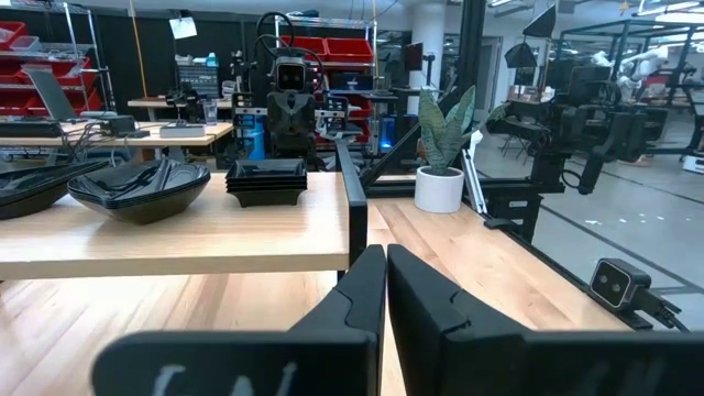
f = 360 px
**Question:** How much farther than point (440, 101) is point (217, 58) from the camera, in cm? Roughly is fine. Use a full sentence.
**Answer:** Point (217, 58) is farther from the camera than point (440, 101) by 309 centimeters.

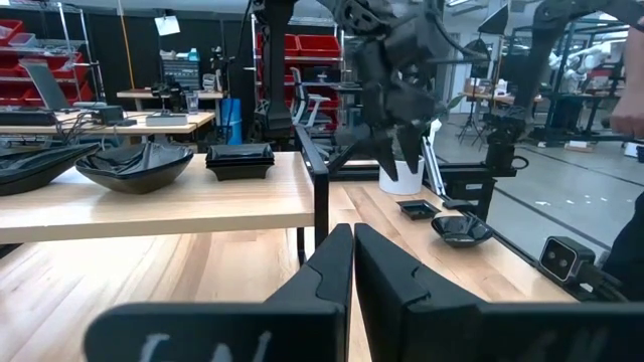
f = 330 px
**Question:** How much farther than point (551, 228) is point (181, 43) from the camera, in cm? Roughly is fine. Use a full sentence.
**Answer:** Point (181, 43) is farther from the camera than point (551, 228) by 158 centimeters.

